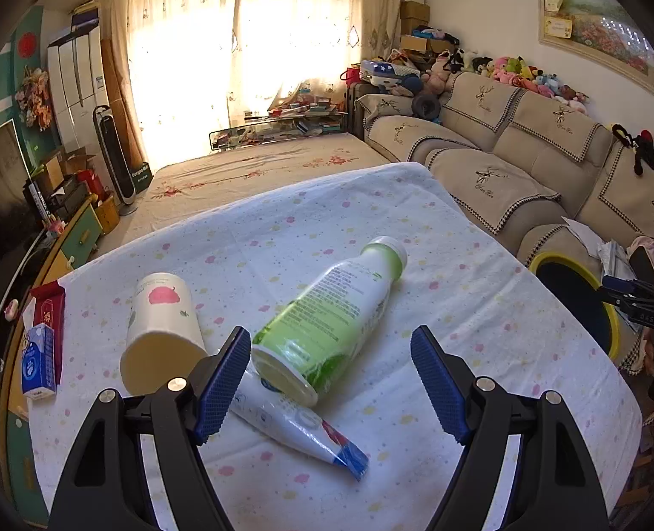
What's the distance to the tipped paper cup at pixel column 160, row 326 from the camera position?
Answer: Around 121 mm
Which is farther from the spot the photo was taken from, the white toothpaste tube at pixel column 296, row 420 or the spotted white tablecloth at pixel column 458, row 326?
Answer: The spotted white tablecloth
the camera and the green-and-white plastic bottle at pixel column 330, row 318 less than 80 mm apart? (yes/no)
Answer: No
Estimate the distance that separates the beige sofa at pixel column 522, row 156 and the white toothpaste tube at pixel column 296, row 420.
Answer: Around 1751 mm
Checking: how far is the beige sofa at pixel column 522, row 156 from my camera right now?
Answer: Around 1159 mm
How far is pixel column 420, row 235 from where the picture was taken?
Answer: Around 287 mm
